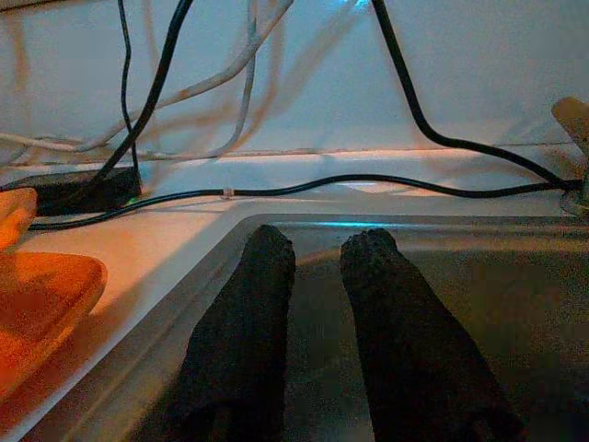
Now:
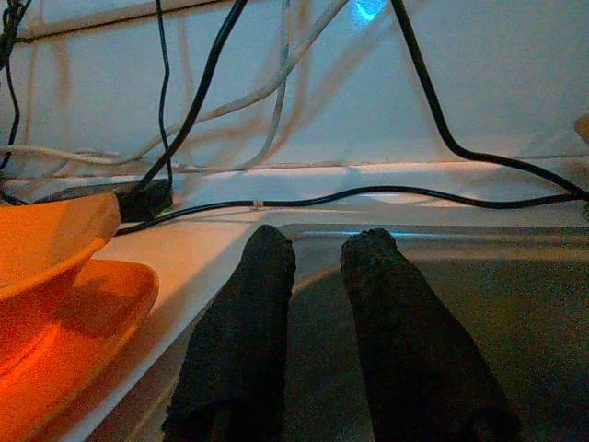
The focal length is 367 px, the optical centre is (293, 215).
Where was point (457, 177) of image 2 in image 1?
[434, 165]
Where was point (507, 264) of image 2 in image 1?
[483, 255]
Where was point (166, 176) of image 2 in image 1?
[131, 164]
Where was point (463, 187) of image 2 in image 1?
[440, 176]
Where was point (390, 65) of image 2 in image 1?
[365, 47]
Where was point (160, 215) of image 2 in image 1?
[127, 204]
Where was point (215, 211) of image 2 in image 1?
[185, 201]
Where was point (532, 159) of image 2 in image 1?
[509, 147]
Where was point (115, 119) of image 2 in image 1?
[77, 103]
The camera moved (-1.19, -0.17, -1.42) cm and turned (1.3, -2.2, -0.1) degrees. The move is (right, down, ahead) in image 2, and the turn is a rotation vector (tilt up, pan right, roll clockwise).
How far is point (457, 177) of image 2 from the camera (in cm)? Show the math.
In image 1: (434, 165)
Lens distortion: small
Corrected for the turn = (434, 165) rotated by (-1.3, 2.2, 0.1) degrees = (450, 173)
Parallax in x = 450 - 457 = -7 px, too small to triangulate
Depth ~ 31.2 cm
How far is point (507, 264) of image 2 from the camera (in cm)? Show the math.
In image 1: (483, 255)
Lens distortion: small
Corrected for the turn = (483, 255) rotated by (-1.3, 2.2, 0.1) degrees = (502, 265)
Parallax in x = 502 - 507 = -5 px, too small to triangulate
Depth ~ 24.1 cm
